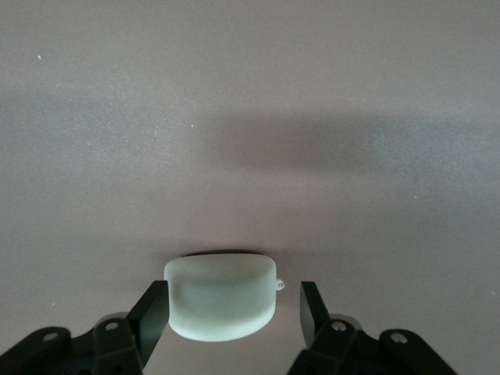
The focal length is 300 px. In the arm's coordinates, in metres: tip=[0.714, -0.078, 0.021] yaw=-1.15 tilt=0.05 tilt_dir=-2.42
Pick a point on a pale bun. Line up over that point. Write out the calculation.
Pale bun: at (223, 297)
Spot straight below the gripper: (233, 305)
Gap right in the picture: about -0.004 m
Gap up in the picture: about 0.013 m
Picture right, in the arm's axes = (cos(yaw), sin(yaw)) = (cos(-1.15), sin(-1.15)) = (0.408, -0.913)
Picture up, in the arm's axes = (-sin(yaw), cos(yaw)) = (0.913, 0.408)
Move = gap right * picture right + gap up * picture up = -0.004 * (0.408, -0.913) + 0.013 * (0.913, 0.408) = (0.010, 0.009) m
Target = tip + move = (0.714, -0.078) + (0.010, 0.009) = (0.724, -0.069) m
Length of the move = sqrt(0.010^2 + 0.009^2) = 0.013 m
Already lined up (within 0.02 m)? 0.013 < 0.02, so yes
